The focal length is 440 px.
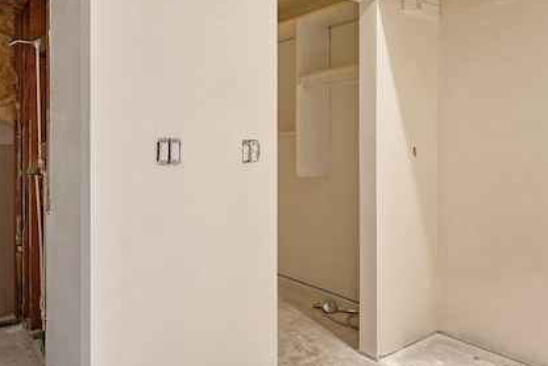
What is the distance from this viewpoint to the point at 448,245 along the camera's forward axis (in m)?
3.25

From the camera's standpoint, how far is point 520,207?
287 centimetres

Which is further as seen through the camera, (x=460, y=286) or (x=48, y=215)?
(x=460, y=286)

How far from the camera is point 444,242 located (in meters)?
3.27

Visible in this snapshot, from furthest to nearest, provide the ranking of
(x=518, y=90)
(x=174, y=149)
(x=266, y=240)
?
(x=518, y=90), (x=266, y=240), (x=174, y=149)

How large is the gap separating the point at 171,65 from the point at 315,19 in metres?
2.11

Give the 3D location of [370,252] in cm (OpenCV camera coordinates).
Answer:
(62, 44, 291)

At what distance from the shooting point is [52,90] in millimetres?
2435

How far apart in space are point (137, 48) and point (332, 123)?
96.7 inches

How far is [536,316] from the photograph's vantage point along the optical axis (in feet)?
9.22

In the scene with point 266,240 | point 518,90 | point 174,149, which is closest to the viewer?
point 174,149

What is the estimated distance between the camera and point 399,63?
2.92 m

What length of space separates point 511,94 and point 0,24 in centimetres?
366

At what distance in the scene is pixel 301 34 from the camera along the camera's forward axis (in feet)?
12.5

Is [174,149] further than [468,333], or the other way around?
[468,333]

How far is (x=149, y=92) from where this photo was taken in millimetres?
1874

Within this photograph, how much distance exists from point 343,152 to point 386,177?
111 centimetres

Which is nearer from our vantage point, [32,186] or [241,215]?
[241,215]

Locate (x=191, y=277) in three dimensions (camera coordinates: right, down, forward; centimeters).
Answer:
(-38, 43, 206)

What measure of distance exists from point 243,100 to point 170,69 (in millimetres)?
409

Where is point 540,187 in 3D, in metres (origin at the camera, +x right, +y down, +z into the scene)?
(1.64, 0.02, 2.77)

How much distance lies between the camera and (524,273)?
2.87 m

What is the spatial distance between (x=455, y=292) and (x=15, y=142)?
3451 millimetres
